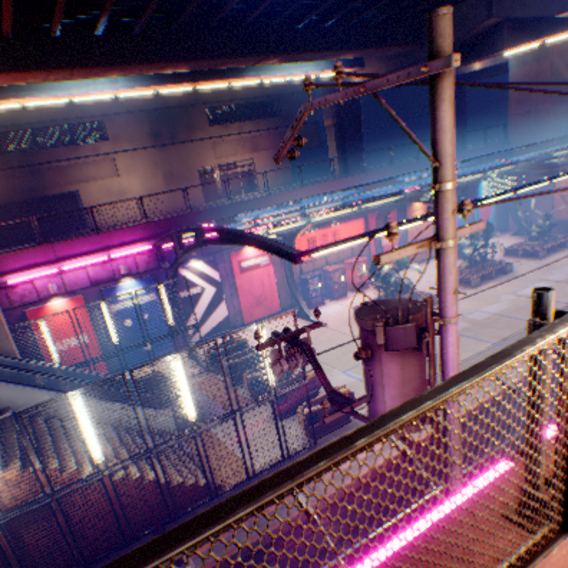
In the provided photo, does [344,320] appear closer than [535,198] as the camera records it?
Yes

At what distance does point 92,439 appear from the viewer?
10.7 metres

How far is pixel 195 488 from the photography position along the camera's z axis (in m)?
12.9

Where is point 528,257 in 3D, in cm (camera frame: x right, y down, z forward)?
(1668, -153, 3206)

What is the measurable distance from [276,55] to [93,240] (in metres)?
13.5

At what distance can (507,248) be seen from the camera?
107 ft

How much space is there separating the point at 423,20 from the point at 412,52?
1711mm

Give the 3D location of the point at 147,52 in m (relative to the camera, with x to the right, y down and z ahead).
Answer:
(-6.21, -10.20, 22.49)

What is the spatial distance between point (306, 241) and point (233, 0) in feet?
41.3

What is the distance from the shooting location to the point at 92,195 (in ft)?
137

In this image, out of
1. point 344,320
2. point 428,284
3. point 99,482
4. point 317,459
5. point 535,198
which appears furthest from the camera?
point 535,198

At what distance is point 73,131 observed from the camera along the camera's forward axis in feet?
136

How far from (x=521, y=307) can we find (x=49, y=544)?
2285 centimetres

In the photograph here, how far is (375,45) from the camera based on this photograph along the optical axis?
29.4 m

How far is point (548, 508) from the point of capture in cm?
206

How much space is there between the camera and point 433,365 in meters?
5.29

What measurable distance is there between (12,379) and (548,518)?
17044 millimetres

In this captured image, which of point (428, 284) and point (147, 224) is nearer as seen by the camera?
point (147, 224)

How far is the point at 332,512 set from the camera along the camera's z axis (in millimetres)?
12606

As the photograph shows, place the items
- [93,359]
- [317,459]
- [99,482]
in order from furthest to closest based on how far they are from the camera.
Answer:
[93,359]
[99,482]
[317,459]

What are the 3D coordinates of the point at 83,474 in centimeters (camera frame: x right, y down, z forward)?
(-500, 479, 1083)

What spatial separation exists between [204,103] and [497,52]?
26605mm

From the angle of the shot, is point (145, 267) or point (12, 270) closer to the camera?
point (12, 270)
